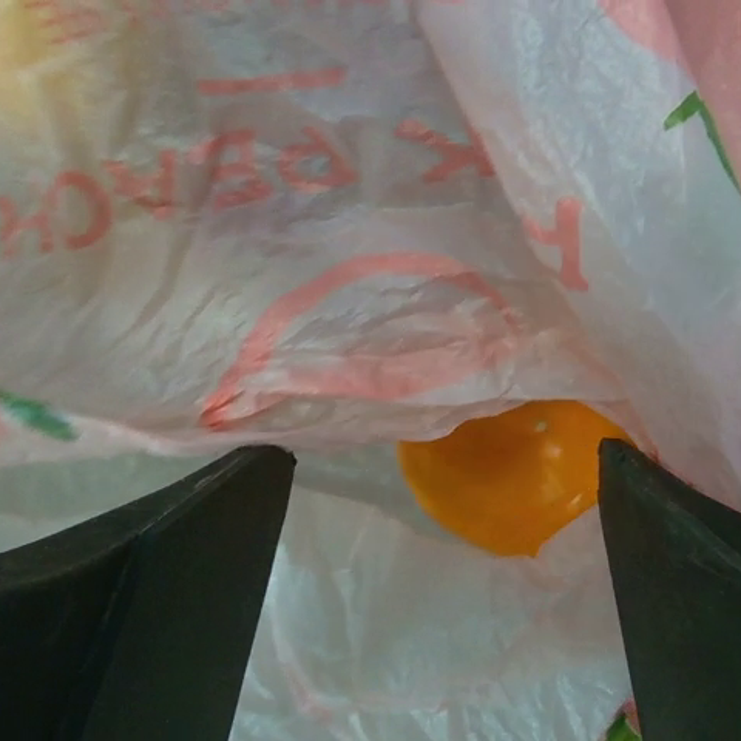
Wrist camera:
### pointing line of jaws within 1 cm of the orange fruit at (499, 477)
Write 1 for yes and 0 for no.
0

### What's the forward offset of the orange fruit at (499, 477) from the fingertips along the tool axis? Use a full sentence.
Ignoring sideways offset, the orange fruit at (499, 477) is ahead of the fingertips along the tool axis by 7 mm.

